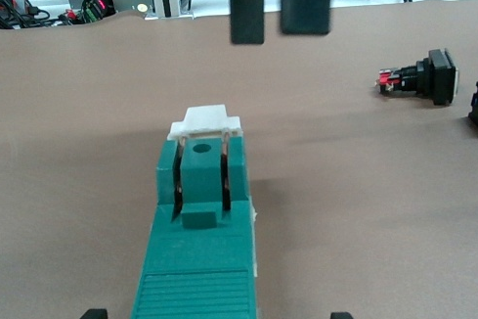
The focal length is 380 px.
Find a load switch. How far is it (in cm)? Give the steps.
Location: (202, 263)
Opposite edges: (146, 246), (254, 242)
Span in the image = sqrt((254 - 146)^2 + (246 - 242)^2) = 108 px
Physical span ≈ 4.3 cm
Depth = focal length * physical span / span in the image = 380 * 4.3 / 108 = 15.1 cm
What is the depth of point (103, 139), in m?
0.295
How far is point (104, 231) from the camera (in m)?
0.208
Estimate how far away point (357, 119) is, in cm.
30.5
